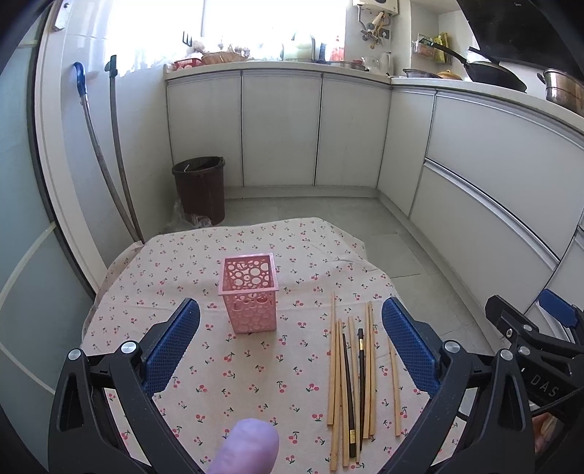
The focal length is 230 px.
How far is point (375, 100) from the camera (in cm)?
99.9
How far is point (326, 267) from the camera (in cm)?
44.3
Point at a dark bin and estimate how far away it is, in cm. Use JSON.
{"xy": [197, 177], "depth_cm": 86.7}
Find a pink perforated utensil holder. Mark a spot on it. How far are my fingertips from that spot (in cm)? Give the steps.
Where the fingertips would meet: at (291, 296), depth ≈ 13.1 cm
Pink perforated utensil holder: at (248, 282), depth ≈ 35.0 cm
Forward = object depth - fingertip depth = 35.0 - 13.1 = 21.9 cm
Right of the fingertips ≈ -6.9 cm
Down from the fingertips ≈ 3.6 cm
Straight-line distance = √(forward² + right² + down²) = √(21.9² + (-6.9)² + 3.6²) = 23.2 cm
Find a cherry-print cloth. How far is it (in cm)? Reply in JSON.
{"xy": [228, 377], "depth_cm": 26.0}
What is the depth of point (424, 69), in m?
1.021
